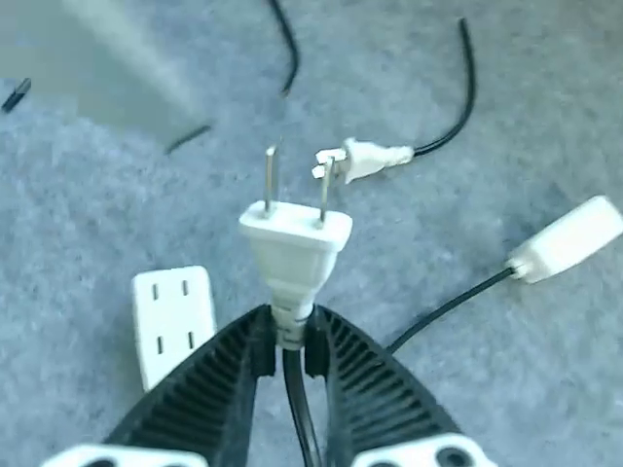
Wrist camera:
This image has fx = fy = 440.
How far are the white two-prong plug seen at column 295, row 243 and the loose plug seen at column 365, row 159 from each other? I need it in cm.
13.2 centimeters
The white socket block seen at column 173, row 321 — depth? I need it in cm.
17.6 centimeters
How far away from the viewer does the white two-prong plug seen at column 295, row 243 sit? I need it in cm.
9.5 centimeters
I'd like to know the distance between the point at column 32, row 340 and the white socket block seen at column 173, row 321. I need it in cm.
6.3 centimeters
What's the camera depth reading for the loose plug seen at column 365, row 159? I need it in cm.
21.8 centimeters
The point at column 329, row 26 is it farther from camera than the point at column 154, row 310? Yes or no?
yes
